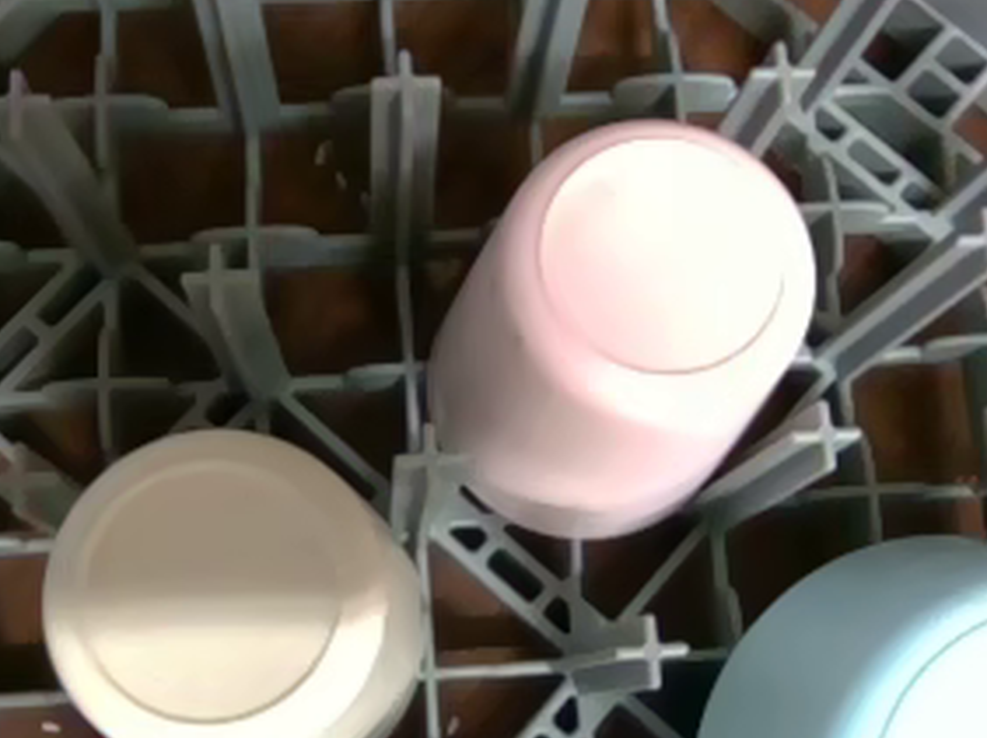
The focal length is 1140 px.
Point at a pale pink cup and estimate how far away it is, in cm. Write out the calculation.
Pixel: (631, 313)
Edge pixels: (489, 243), (751, 417)
Size in the image = √((751 - 489)² + (417 - 243)²) = 315 px
True size ≈ 5.7 cm
Distance from the camera = focal length · true size / size in the image = 1140 · 5.7 / 315 = 20.6 cm
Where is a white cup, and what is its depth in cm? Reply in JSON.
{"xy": [232, 624], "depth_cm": 18.7}
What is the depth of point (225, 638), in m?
0.187
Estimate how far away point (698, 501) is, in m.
0.279
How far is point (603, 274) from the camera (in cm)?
20.2
